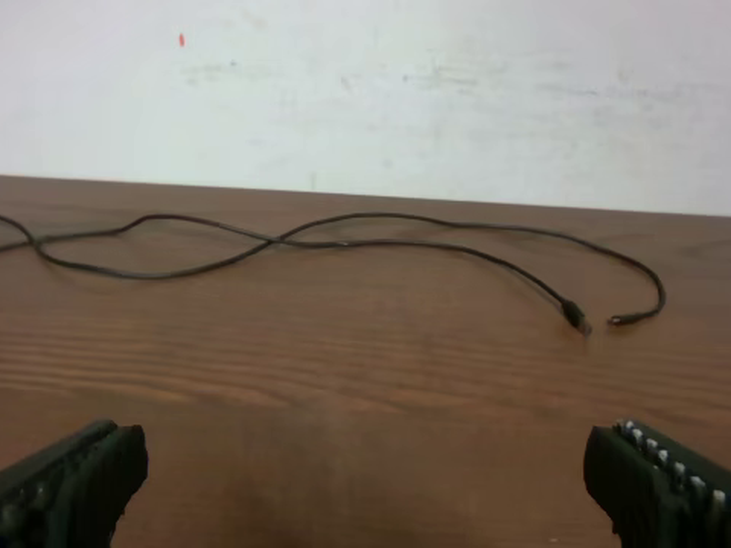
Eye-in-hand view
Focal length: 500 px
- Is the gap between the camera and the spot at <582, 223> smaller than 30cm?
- No
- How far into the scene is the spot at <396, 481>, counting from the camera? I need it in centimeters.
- Estimated at 27cm.
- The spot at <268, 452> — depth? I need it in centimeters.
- Depth: 29cm.
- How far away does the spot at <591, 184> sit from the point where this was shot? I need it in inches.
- Estimated at 23in.
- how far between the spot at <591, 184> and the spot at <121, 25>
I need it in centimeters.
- I'd say 56cm.
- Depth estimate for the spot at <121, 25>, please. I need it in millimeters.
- 520mm or so.
